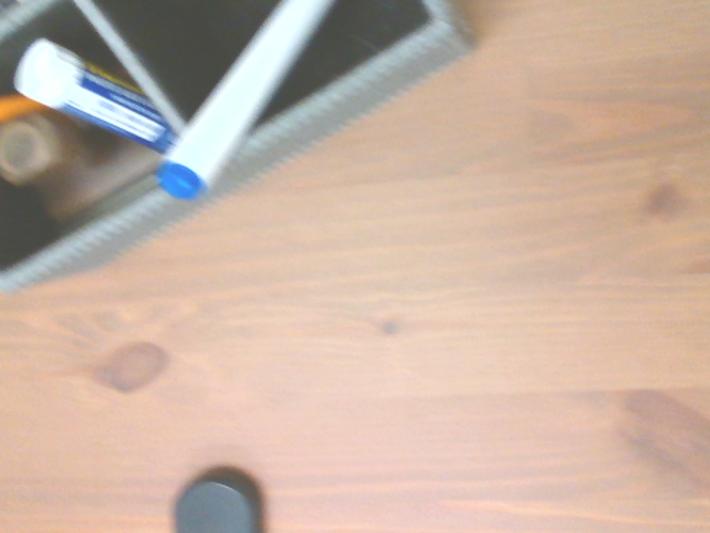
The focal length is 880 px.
Prompt: Can the camera see the marker right now? Write 1 for yes and 0 for no.
Response: 1

